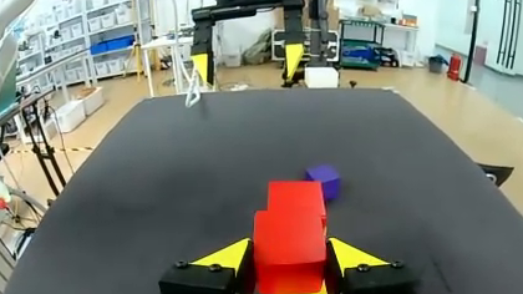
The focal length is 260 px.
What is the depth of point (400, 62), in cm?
428.8
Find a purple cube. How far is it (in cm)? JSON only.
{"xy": [323, 173], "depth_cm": 30.8}
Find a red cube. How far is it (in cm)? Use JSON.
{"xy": [289, 248], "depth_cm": 10.1}
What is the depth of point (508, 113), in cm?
269.6
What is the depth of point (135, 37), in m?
3.388
